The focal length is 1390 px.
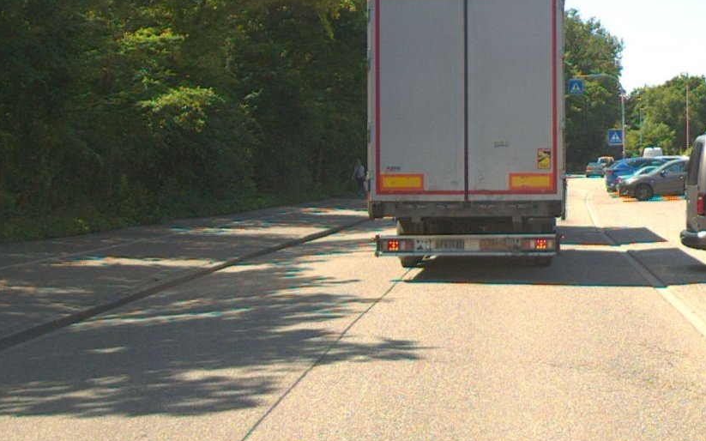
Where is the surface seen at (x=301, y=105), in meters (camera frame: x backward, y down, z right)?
(-49.76, -3.92, -1.82)

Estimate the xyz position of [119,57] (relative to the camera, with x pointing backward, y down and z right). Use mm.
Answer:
(-33864, -3704, -5526)

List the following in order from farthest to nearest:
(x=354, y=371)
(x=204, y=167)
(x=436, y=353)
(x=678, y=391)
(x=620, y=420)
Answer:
(x=204, y=167)
(x=436, y=353)
(x=354, y=371)
(x=678, y=391)
(x=620, y=420)

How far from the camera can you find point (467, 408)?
28.1 feet

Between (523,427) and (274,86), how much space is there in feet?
137

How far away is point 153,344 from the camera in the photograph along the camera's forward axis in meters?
12.4

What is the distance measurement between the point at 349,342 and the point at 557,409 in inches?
138

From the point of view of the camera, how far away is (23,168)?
29.5m

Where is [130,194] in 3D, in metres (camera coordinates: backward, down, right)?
(-34.00, -0.61, -5.27)

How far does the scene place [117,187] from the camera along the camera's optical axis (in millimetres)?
33518

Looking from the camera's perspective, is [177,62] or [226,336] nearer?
[226,336]

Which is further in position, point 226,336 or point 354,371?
point 226,336

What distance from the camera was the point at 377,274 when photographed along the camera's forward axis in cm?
1914

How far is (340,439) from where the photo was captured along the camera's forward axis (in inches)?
304

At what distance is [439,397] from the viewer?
348 inches

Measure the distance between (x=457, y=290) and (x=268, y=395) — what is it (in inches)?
288

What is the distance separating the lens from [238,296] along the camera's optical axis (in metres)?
16.7

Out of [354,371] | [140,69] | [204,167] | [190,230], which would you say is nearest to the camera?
[354,371]

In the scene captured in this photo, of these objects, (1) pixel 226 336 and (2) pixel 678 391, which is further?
(1) pixel 226 336

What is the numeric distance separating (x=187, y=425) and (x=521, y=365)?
9.78ft

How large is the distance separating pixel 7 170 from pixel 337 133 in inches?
1173

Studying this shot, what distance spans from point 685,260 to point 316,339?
9.93 m

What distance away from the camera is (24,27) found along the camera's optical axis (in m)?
26.0
